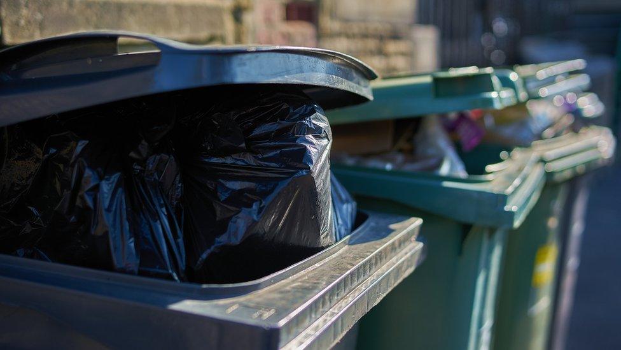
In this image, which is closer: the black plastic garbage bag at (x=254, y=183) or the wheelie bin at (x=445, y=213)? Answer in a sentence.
Of the black plastic garbage bag at (x=254, y=183) and the wheelie bin at (x=445, y=213), the lower depth value goes to the black plastic garbage bag.

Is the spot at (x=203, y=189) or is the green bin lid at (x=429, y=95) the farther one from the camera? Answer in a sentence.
Checking the spot at (x=203, y=189) against the green bin lid at (x=429, y=95), the farther from the camera turns out to be the green bin lid at (x=429, y=95).

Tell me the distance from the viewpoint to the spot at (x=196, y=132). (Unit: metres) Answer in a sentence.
Relative to the camera, the spot at (x=196, y=132) sits at a depth of 1.5 metres.

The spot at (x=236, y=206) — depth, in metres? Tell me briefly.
The depth of the spot at (x=236, y=206) is 1.5 metres.

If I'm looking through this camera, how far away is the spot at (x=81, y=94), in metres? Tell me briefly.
The depth of the spot at (x=81, y=94) is 1.4 metres.

